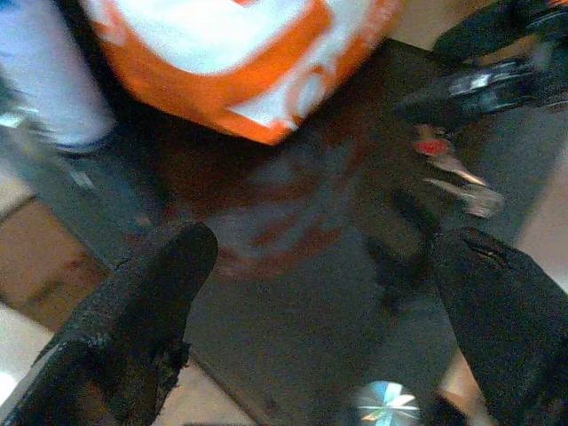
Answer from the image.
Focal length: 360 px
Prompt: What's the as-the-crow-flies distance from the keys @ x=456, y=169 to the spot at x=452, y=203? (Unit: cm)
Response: Best guess: 3.5 cm.

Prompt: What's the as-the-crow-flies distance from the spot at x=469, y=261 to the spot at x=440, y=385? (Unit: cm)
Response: Best guess: 17.2 cm.

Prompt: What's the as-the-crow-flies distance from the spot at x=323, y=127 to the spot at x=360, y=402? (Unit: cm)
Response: Best guess: 24.2 cm.

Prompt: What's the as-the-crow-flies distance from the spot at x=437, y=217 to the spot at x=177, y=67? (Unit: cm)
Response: Best guess: 23.3 cm.

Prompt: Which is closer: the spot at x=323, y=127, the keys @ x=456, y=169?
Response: The keys @ x=456, y=169, by the look of it.

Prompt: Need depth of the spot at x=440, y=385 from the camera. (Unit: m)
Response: Close to 0.218 m.

